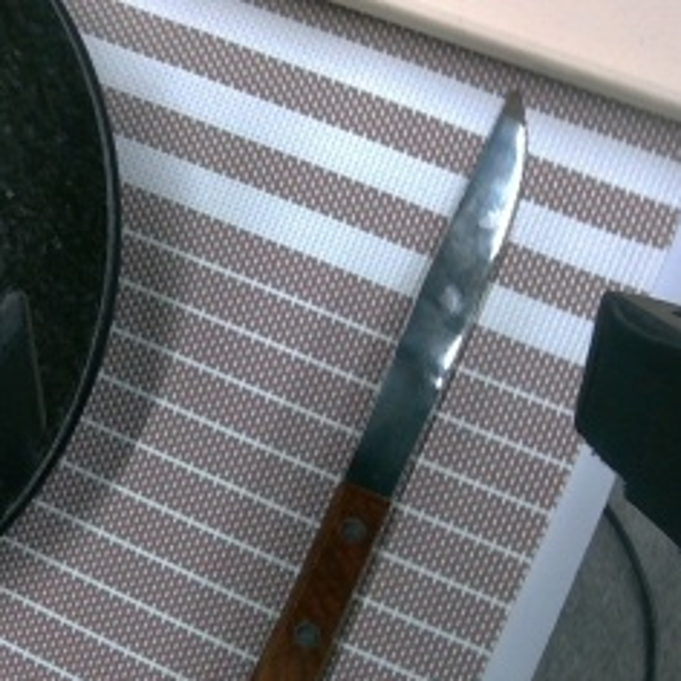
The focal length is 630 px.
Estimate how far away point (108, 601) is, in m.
0.165
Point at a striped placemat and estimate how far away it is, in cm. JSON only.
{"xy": [232, 290], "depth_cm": 16.4}
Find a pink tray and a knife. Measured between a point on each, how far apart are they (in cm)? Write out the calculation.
Pink tray: at (665, 56), depth ≈ 15.4 cm
Knife: at (440, 333), depth ≈ 15.1 cm
Difference across the image ≈ 8.9 cm
Depth difference = 15.4 - 15.1 = 0.3 cm
Total distance = sqrt(difference across the image^2 + depth difference^2) = sqrt(8.9^2 + 0.3^2) = 8.9 cm
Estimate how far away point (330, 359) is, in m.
0.161
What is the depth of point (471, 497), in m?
0.158
